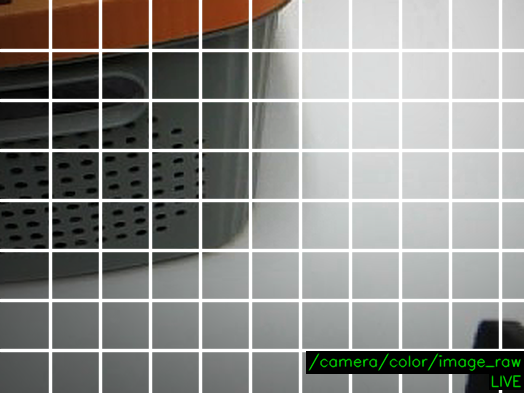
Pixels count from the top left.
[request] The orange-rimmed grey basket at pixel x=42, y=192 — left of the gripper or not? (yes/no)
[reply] Yes.
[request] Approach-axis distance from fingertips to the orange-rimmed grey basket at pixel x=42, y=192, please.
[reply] 233 mm.
